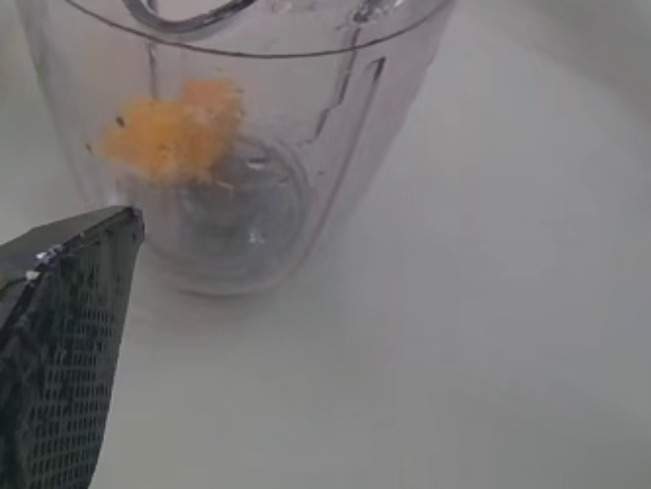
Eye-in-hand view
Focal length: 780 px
1. Compute the depth of the surface at (302, 310) in camera coordinates.
(1) 5.5 inches (2) 25.9 inches (3) 12.0 inches
(3)
2. How far from the camera would you say the surface at (171, 128) is?
(1) 7.3 inches (2) 3.4 inches
(1)
3. Along the viewing direction, how far away is the surface at (53, 476)?
(1) 2.9 inches (2) 5.7 inches
(1)
4. At what distance from the camera does the surface at (309, 343) appear?
(1) 11.7 inches (2) 6.6 inches
(1)
5. Please identify which of the surface at (573, 57) and the surface at (216, 315) is nearest the camera.
(1) the surface at (573, 57) (2) the surface at (216, 315)
(2)
6. Is the separation between the surface at (352, 108) and the camera under 3 inches?
(1) Yes (2) No
(2)
7. Distance, the surface at (302, 310) to the surface at (216, 315)?
(1) 3.9 inches (2) 1.3 inches (3) 0.7 inches (4) 2.3 inches
(2)
